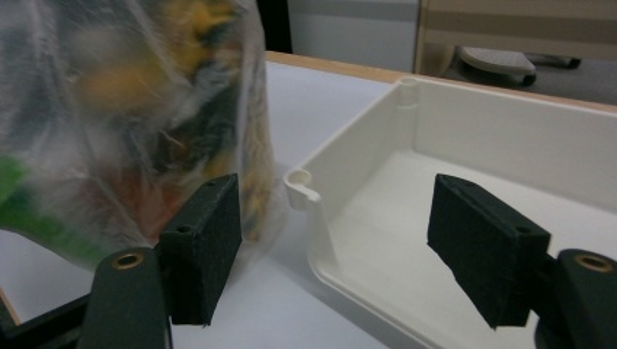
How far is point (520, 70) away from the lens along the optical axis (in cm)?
158.1

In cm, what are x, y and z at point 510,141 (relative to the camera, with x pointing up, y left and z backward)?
(2.9, -18.3, -28.4)

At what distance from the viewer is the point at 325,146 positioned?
0.801 ft

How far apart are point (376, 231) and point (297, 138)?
17.4 cm

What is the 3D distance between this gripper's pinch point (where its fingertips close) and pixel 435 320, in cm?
15.7

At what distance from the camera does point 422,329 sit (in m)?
0.195

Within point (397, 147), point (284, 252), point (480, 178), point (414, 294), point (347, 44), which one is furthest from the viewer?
point (347, 44)

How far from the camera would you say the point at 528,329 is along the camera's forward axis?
0.202 metres

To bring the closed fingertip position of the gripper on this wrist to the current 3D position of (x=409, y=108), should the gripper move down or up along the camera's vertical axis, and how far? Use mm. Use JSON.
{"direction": "up", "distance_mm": 74}

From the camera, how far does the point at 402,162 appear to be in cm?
33.9

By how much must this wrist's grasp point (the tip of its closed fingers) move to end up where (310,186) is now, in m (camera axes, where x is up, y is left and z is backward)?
(-0.003, 0.007, -0.129)

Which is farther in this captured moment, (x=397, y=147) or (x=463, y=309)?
(x=397, y=147)

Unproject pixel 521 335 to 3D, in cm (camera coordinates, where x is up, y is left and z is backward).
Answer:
(-10.3, -13.6, -20.0)

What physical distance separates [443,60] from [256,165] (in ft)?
5.840

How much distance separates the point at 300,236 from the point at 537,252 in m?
0.224

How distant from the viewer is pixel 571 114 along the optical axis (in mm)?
246

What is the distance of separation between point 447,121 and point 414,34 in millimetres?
1262

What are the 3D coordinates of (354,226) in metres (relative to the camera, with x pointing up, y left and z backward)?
(-0.046, -0.041, -0.282)

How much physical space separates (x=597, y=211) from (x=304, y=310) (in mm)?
255

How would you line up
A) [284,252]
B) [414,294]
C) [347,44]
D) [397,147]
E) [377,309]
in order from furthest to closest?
1. [347,44]
2. [397,147]
3. [284,252]
4. [414,294]
5. [377,309]

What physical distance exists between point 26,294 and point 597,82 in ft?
7.076

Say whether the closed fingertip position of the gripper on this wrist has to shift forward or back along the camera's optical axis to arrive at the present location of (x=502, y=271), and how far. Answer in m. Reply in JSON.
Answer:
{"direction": "back", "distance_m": 0.041}

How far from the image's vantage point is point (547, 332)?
6.5 centimetres

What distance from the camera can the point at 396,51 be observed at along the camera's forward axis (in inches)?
58.24

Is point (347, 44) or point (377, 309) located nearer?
point (377, 309)

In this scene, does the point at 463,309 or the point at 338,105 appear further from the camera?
the point at 338,105

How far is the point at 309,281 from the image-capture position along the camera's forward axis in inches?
9.64
